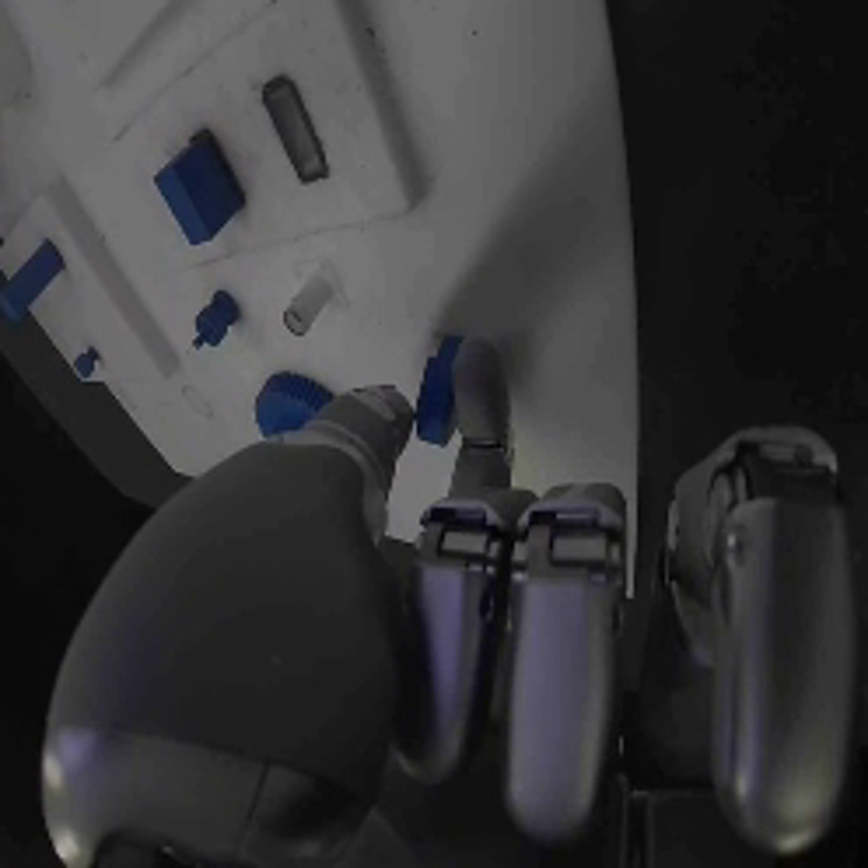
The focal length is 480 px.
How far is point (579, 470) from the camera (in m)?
0.155
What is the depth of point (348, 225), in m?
0.125
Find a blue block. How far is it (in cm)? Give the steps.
Location: (197, 180)
Edge pixels: (181, 155), (220, 225)
Span in pixels = sqrt((220 - 181)**2 + (225 - 155)**2) = 80 px
Actual span ~ 2.0 cm
Depth = focal length * actual span / span in pixels = 480 * 2.0 / 80 = 12.0 cm
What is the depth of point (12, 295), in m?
0.193
